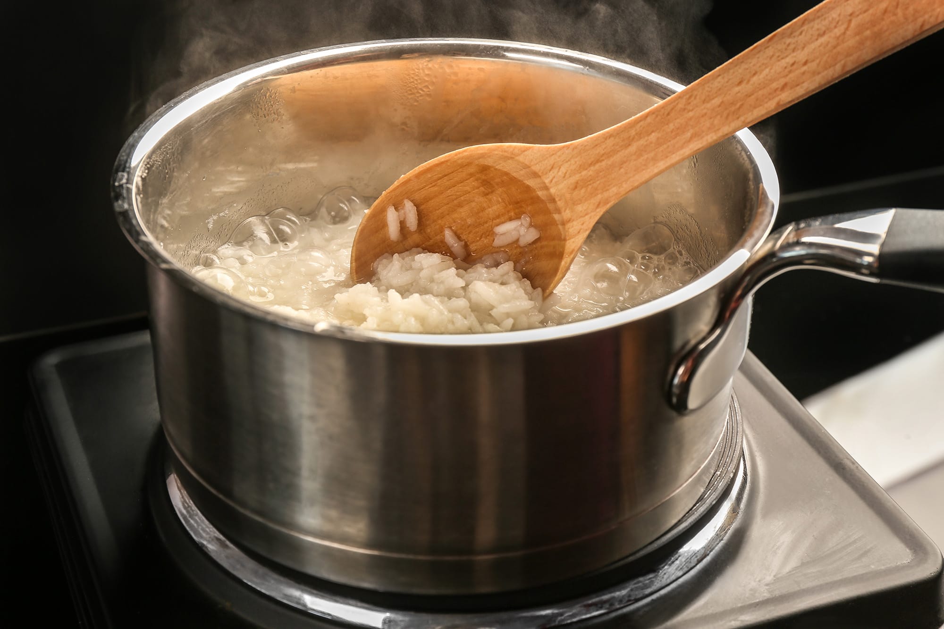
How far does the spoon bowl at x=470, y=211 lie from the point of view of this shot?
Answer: The picture puts the spoon bowl at x=470, y=211 at a depth of 40.6cm.
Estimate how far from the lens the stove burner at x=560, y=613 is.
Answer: Judging by eye, the stove burner at x=560, y=613 is 34.6cm from the camera.
